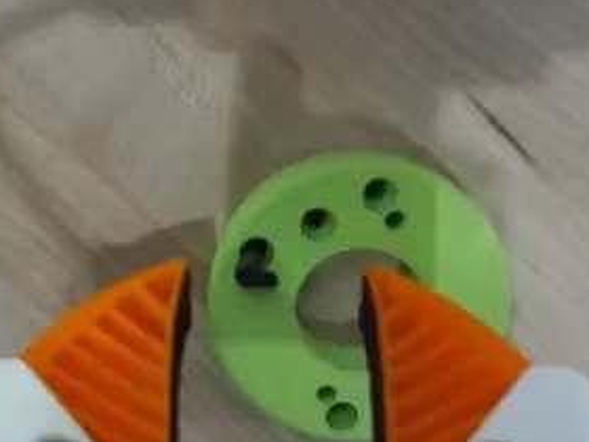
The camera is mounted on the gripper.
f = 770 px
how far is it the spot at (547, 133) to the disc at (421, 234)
The 3D distance between the spot at (547, 133) and the disc at (421, 234) comes to 5 cm.
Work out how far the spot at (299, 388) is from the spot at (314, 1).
The straight-line distance between the spot at (299, 388) and the spot at (314, 1) is 11 cm.
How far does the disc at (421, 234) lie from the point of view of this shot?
The estimated depth of the disc at (421, 234) from the camera is 22 cm.
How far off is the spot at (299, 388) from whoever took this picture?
The spot at (299, 388) has a depth from the camera of 23 cm.
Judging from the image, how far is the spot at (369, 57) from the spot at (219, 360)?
Between the spot at (369, 57) and the spot at (219, 360), the distance is 10 cm.
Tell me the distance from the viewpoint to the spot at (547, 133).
The z-distance from the camera to the spot at (547, 133) is 24 cm.
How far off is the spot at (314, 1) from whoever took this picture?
The range from the camera to the spot at (314, 1) is 22 cm.
